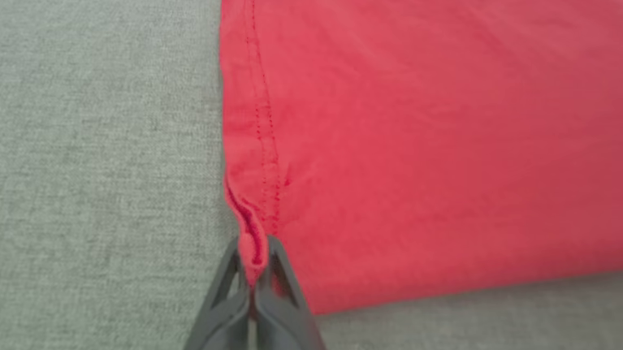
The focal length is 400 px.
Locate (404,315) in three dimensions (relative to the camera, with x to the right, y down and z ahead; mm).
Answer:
(27, 41, 115)

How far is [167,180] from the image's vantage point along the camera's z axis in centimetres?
12.9

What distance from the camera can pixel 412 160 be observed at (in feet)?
0.514

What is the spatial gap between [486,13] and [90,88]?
21.2cm

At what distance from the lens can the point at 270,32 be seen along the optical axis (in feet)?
0.657

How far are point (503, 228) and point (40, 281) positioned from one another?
149mm

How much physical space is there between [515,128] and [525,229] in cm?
5.3

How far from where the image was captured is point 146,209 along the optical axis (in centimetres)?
12.0

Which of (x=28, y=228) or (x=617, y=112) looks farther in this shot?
(x=617, y=112)

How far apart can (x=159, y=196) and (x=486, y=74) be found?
0.162m

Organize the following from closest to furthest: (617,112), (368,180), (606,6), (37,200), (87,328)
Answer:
(87,328) → (37,200) → (368,180) → (617,112) → (606,6)

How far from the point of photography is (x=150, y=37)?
0.185 metres

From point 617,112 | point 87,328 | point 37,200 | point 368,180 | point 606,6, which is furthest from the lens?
point 606,6

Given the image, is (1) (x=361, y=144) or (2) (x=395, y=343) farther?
(1) (x=361, y=144)

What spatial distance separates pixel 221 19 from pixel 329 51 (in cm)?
5.7

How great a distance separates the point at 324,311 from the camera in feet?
0.365

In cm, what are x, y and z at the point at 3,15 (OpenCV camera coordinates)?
(-15.5, -8.3, 18.6)

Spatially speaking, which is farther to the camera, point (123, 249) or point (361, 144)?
point (361, 144)

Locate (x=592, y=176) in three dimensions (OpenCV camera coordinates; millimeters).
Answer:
(107, 1, 166)

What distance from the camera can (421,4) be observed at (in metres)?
0.245

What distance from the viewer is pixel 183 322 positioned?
3.92 inches

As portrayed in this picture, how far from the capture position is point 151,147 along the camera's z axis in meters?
0.137

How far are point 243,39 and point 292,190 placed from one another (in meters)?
0.093
